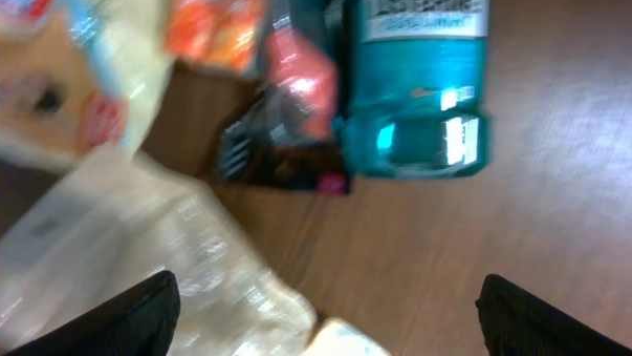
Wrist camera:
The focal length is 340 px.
end effector lateral offset to the bottle near (416, 126) ... Right 4.5 cm
measured depth of the bottle near (416, 126) ... 17.6 cm
the bottle near (416, 126) up/down offset (gripper frame) ... Up 1.6 cm
